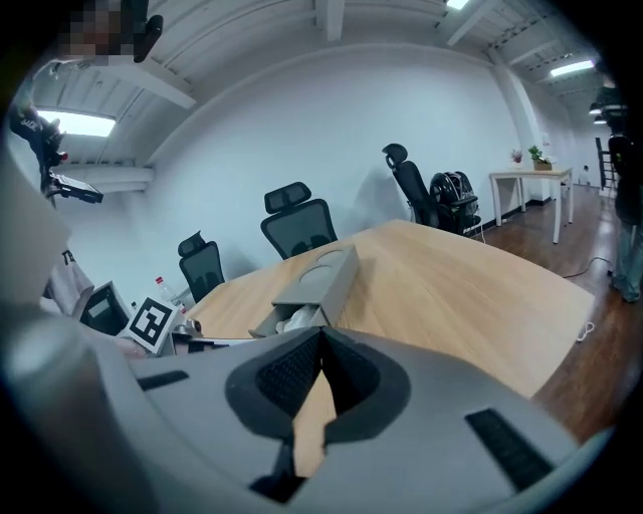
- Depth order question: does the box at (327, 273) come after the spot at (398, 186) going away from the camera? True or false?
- False.
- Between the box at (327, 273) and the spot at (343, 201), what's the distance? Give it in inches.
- Looks like 50.5 in.
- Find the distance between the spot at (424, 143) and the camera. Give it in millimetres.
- The camera is 1222 mm from the spot at (424, 143).
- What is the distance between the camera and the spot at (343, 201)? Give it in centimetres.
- 145.0 cm.
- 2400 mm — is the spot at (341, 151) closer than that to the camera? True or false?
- True.
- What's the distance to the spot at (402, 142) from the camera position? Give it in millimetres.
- About 1244 mm.
